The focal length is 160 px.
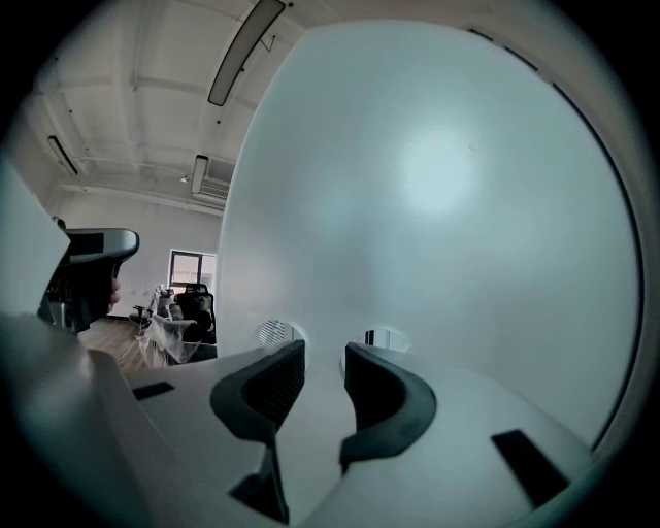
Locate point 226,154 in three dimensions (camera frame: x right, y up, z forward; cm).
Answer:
(-216.2, 231.6, 251.1)

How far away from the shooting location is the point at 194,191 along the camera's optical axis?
2351mm

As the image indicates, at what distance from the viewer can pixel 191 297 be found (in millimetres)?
1733

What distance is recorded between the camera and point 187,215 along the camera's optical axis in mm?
3034

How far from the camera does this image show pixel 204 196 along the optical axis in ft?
9.405

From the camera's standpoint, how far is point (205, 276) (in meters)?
3.536

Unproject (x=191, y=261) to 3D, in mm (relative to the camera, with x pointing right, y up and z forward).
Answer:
(-3591, 85, 3276)

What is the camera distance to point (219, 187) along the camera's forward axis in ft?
9.617

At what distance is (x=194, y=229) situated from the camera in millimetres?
3203

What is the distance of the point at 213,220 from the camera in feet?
11.565

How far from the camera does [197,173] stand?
1929 mm
